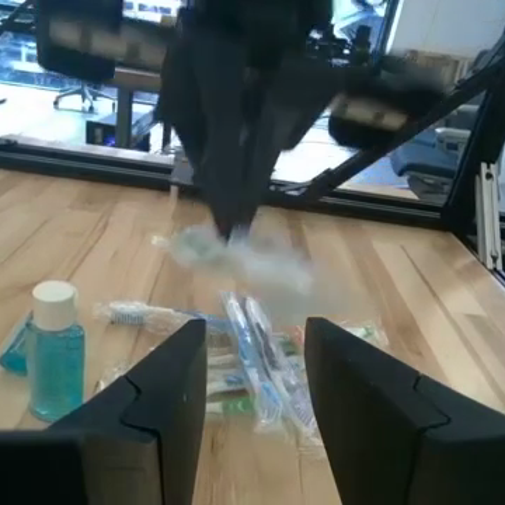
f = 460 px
Query: Relative to the white cap at (x=55, y=292), is steering to the left a move toward or away from it? Return JSON.
Result: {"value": "toward"}
Query: Sorting the image centre and the small blue bottle at (x=55, y=334) by x ascending, which comes first, the centre or the object? Return JSON.
Result: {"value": "the object"}
